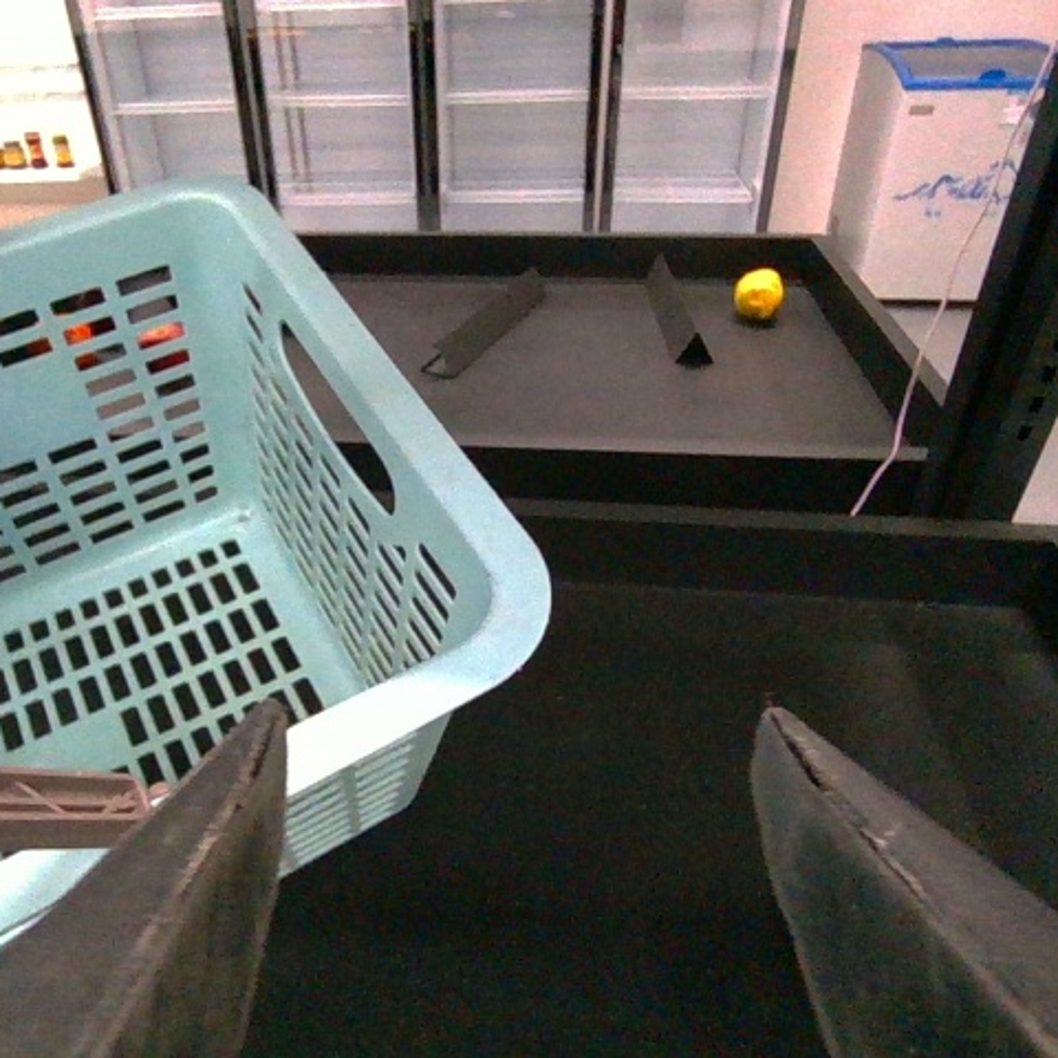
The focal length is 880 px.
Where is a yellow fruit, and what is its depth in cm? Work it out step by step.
Pixel: (754, 294)
Endpoints: (759, 267), (759, 325)
Size in the image = 325 − 267 = 58 px
Actual size ≈ 7.2 cm
Depth = focal length × actual size / size in the image = 880 × 7.2 / 58 = 109.2 cm
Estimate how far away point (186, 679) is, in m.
0.452
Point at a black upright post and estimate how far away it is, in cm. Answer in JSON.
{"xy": [1052, 245], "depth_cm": 60.3}
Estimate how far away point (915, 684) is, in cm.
65.5
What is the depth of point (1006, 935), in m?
0.063
